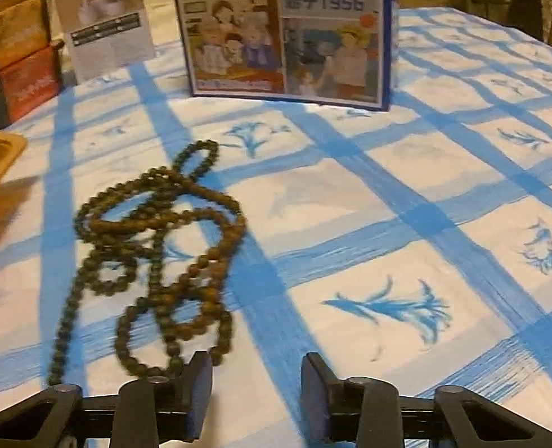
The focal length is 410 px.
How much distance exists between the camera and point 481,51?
23.06 inches

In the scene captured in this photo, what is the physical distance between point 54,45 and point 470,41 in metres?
0.693

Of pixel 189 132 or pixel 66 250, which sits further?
pixel 189 132

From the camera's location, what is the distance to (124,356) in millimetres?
195

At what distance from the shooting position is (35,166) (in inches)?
15.18

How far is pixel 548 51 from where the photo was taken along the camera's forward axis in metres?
0.620

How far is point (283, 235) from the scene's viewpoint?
262 millimetres

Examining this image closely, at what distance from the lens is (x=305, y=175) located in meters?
0.316

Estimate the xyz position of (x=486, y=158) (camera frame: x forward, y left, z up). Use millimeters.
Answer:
(323, -178, 58)

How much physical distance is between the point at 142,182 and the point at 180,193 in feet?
0.115

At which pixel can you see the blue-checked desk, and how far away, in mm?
(481,238), 246 mm

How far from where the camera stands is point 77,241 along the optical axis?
10.93 inches

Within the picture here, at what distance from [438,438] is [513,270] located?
0.183 meters

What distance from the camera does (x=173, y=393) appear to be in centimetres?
8.8

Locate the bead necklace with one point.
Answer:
(155,255)

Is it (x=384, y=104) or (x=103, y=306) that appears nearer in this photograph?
(x=103, y=306)

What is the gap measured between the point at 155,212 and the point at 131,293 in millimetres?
76

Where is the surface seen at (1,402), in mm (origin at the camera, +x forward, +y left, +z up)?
(174, 146, -92)

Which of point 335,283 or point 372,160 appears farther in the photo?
point 372,160
